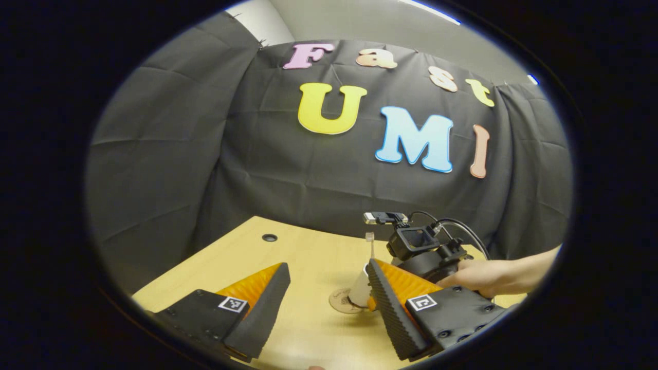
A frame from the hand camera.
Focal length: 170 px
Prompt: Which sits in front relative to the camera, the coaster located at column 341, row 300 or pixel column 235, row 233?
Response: the coaster located at column 341, row 300

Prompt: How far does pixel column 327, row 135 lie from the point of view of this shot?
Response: 32.0 in

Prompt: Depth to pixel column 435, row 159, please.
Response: 29.7 in

